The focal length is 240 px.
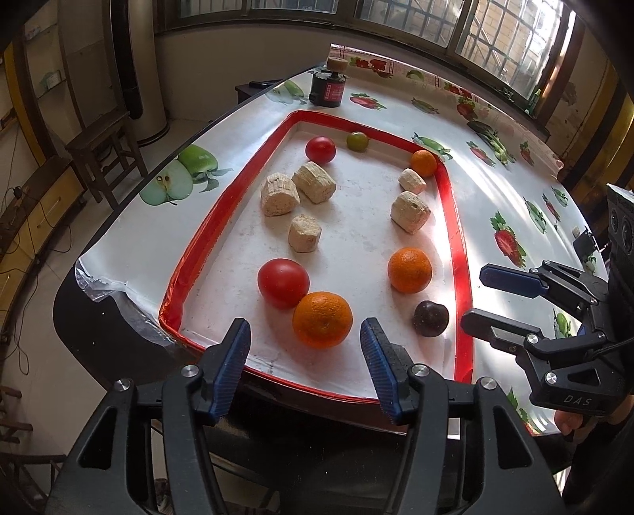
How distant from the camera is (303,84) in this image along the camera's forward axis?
378 mm

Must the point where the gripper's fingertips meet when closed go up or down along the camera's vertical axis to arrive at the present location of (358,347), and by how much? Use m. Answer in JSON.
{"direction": "down", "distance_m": 0.025}

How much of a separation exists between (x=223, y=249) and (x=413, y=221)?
163 mm

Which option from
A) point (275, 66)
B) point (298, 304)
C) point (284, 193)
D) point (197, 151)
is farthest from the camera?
point (275, 66)

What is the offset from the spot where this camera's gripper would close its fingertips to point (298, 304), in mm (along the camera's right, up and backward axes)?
(-3, 9, -11)

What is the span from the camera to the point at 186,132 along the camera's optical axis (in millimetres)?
1568

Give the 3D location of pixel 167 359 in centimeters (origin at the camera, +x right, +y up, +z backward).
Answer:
(-9.2, -6.7, -13.6)

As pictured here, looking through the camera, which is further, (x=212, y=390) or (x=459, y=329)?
(x=459, y=329)

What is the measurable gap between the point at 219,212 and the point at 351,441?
0.183m

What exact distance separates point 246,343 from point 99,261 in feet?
0.489

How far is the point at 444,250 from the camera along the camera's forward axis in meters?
0.217

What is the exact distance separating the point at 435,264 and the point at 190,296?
0.210 meters

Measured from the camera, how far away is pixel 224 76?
4.169ft

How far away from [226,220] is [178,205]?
0.210 ft

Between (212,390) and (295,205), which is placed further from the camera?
(295,205)

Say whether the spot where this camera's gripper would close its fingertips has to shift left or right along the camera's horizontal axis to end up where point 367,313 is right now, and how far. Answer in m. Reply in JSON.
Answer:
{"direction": "right", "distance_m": 0.046}

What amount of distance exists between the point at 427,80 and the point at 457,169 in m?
0.330

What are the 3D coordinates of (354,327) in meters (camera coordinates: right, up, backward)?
(0.035, -0.047, -0.163)

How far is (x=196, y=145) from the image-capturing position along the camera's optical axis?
9.10 inches

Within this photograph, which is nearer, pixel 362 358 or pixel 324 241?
pixel 362 358

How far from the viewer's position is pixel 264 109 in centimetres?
30.6

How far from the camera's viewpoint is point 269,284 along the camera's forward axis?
5.72 inches

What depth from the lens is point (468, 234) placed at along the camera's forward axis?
243 mm

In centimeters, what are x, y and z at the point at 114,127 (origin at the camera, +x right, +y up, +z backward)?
(-105.4, 73.5, -89.4)

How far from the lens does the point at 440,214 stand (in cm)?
24.2

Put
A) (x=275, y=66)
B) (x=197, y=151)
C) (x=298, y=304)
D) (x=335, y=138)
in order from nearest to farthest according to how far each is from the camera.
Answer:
(x=298, y=304) → (x=197, y=151) → (x=335, y=138) → (x=275, y=66)

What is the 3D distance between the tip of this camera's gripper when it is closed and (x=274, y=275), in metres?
0.035
